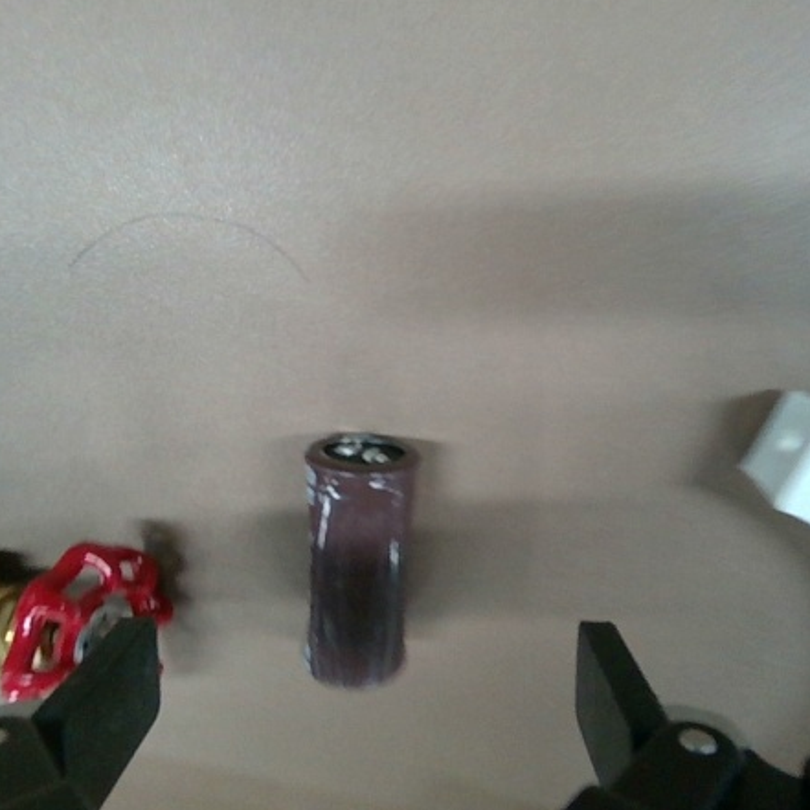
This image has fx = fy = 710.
If image x increased to the left instead, would the x of the dark maroon cylindrical capacitor minus the x of the red valve be negative or positive?
negative
Would the left arm have the shorter reach to the red valve, if arms stood at the photo's left and right edges?
yes
